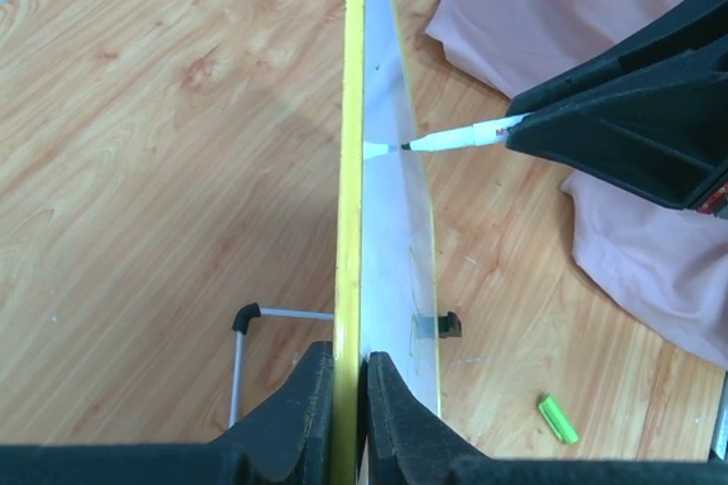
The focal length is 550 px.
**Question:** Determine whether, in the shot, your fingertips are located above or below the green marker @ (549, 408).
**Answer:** In the shot, the fingertips are above the green marker @ (549, 408).

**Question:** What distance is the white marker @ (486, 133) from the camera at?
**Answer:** It's 23.4 cm away.

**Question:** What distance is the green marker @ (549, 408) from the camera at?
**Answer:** It's 43.4 cm away.

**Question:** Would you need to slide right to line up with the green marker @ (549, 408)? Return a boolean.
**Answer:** true

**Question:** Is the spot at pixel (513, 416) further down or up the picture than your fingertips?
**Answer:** The spot at pixel (513, 416) is further down in the picture.

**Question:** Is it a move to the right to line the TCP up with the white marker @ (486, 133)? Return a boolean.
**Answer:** true

